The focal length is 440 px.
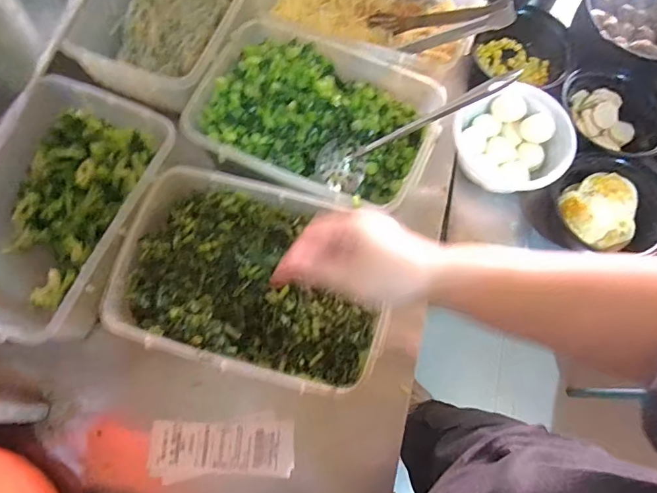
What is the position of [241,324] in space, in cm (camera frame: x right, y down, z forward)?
(-10.2, 9.2, 51.7)

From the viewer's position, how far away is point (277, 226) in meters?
0.517

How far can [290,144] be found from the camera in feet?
1.904

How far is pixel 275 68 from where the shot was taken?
1.861 ft

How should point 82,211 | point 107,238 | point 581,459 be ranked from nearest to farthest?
point 581,459 → point 107,238 → point 82,211

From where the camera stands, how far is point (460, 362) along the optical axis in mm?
1230

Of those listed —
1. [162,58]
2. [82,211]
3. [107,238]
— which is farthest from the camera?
[162,58]

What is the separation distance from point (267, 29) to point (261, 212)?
27.2 centimetres

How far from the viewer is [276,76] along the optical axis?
1.859 feet

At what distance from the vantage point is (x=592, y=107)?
26.59 inches

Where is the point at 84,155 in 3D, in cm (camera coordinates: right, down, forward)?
(-32.9, -12.3, 59.8)

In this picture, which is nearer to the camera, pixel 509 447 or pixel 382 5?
pixel 509 447

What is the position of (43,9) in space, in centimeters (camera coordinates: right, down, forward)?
(-25.8, -21.5, 40.3)

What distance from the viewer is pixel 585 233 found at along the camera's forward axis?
0.590 metres

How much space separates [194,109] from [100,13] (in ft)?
0.662

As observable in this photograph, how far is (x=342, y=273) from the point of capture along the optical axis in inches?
13.20

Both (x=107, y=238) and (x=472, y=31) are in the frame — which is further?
(x=472, y=31)

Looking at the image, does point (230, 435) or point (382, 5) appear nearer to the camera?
point (230, 435)

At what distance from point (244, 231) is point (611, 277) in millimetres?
371

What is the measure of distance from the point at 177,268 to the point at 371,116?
31.6cm

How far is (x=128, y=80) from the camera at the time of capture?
1.905 ft

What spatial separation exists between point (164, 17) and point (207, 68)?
17.4 centimetres

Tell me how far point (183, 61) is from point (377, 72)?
0.294 m
